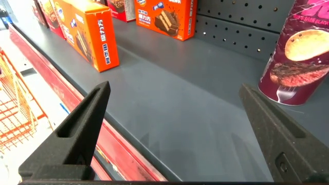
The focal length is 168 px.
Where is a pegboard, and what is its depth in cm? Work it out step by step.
Pixel: (231, 31)
Opposite edges: (232, 49), (238, 25)
Apparent size = sqrt((238 - 232)**2 + (49 - 25)**2) = 25 px
Physical size ~ 5.6 cm
Depth = focal length * physical size / apparent size = 168 * 5.6 / 25 = 37.6 cm
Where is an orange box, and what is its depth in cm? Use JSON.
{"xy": [87, 36], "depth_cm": 28.4}
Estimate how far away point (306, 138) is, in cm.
7.6
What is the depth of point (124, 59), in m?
0.343
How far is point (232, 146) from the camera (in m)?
0.189
